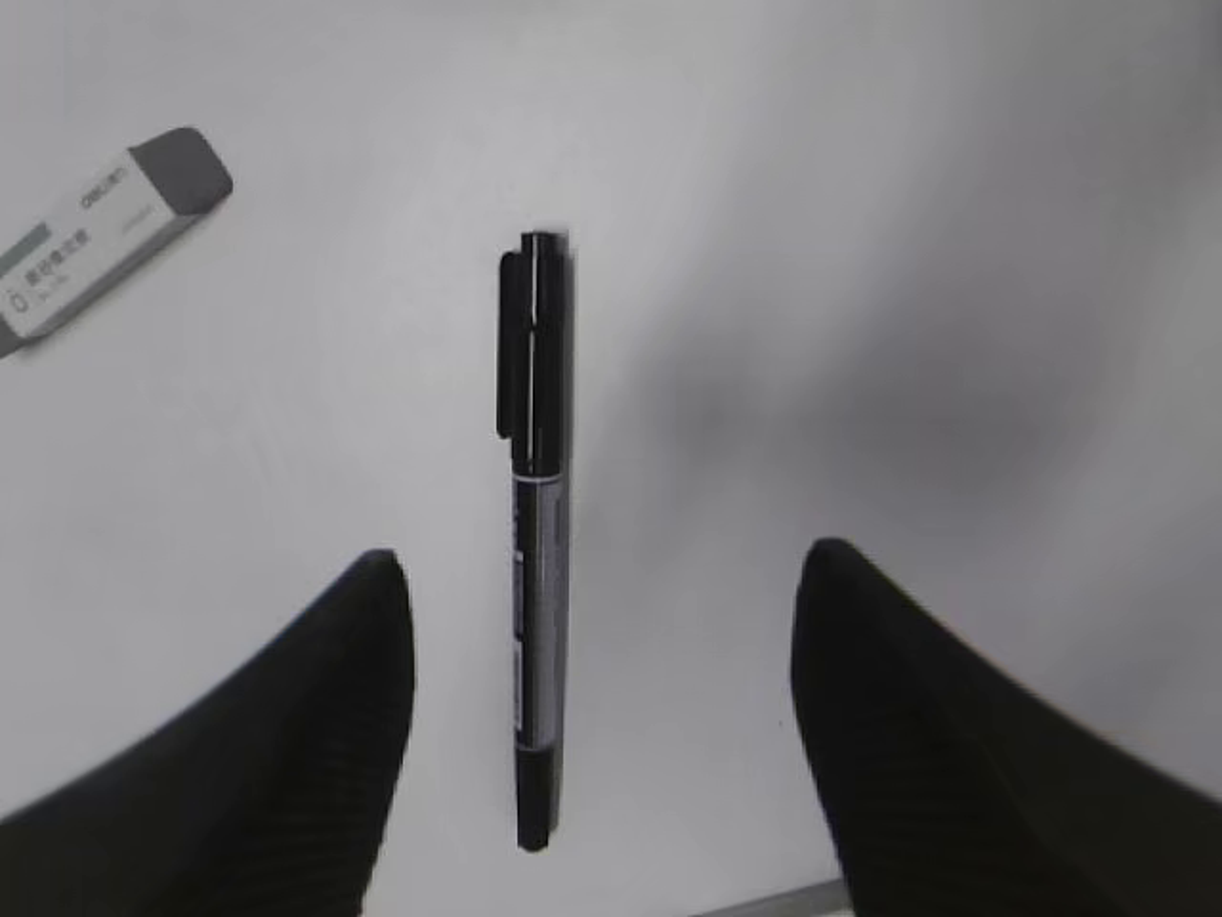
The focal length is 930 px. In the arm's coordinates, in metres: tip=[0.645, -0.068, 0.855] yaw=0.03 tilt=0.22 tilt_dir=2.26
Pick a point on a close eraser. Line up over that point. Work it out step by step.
Close eraser: pixel (142, 201)
Going straight down, the gripper lands at: (650, 445)
Gap right in the picture ≈ -0.103 m
Gap up in the picture ≈ 0.050 m
Picture right, in the arm's axes = (cos(yaw), sin(yaw)) = (cos(0.03), sin(0.03)) = (1.000, 0.030)
Picture up, in the arm's axes = (-sin(yaw), cos(yaw)) = (-0.030, 1.000)
Move = gap right × picture right + gap up × picture up = -0.103 × (1.000, 0.030) + 0.050 × (-0.030, 1.000) = (-0.104, 0.047) m
Target = tip + move = (0.645, -0.068) + (-0.104, 0.047) = (0.541, -0.021) m
Length of the move = √((-0.104)² + 0.047²) = 0.114 m
Lined up before moving (within 0.02 m)? 0.114 ≥ 0.02, so no
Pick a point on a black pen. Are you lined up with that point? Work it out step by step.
Black pen: pixel (537, 277)
Going straight down, the gripper lands at: (650, 445)
Gap right in the picture ≈ -0.023 m
Gap up in the picture ≈ 0.036 m
Picture right, in the arm's axes = (cos(yaw), sin(yaw)) = (cos(0.03), sin(0.03)) = (1.000, 0.030)
Picture up, in the arm's axes = (-sin(yaw), cos(yaw)) = (-0.030, 1.000)
Move = gap right × picture right + gap up × picture up = -0.023 × (1.000, 0.030) + 0.036 × (-0.030, 1.000) = (-0.024, 0.035) m
Target = tip + move = (0.645, -0.068) + (-0.024, 0.035) = (0.621, -0.033) m
Length of the move = √((-0.024)² + 0.035²) = 0.042 m
Lined up (within 0.02 m)? 0.042 ≥ 0.02, so no
